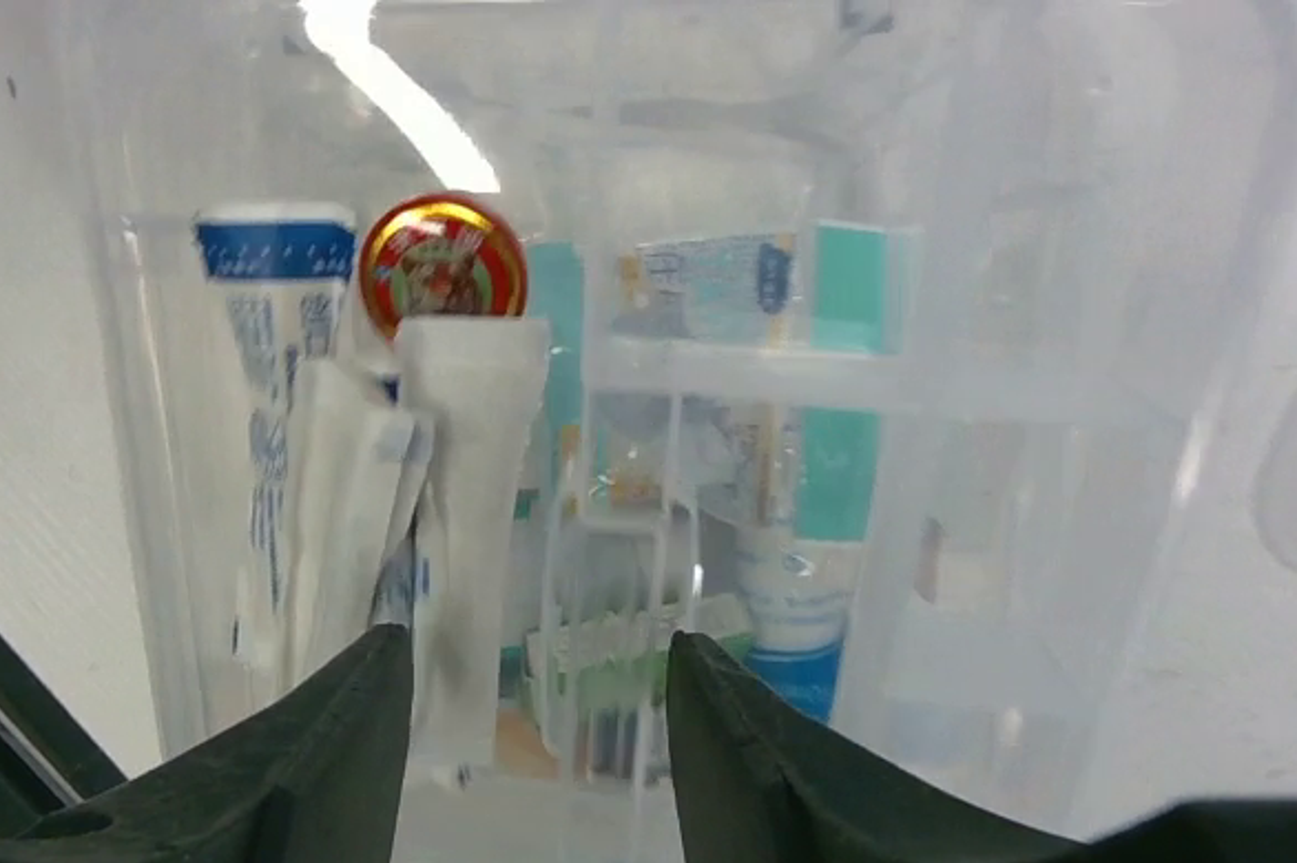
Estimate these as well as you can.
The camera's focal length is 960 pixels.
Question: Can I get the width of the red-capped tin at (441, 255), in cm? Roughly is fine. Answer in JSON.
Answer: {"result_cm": 3}

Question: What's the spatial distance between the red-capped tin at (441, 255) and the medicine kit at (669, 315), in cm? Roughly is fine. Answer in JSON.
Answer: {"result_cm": 13}

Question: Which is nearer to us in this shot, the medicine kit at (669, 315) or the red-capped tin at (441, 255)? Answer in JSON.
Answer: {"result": "red-capped tin"}

